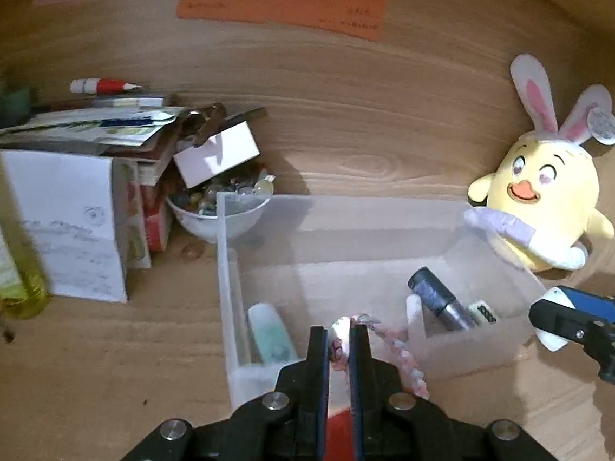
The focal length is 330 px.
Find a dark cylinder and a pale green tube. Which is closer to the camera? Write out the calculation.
Dark cylinder: pixel (441, 297), depth ≈ 28.9 cm
Pale green tube: pixel (271, 335), depth ≈ 23.2 cm
Comparison: 23.2 < 28.9
Closer: pale green tube
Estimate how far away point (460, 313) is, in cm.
28.2
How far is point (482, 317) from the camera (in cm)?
28.9
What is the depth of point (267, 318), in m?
0.24
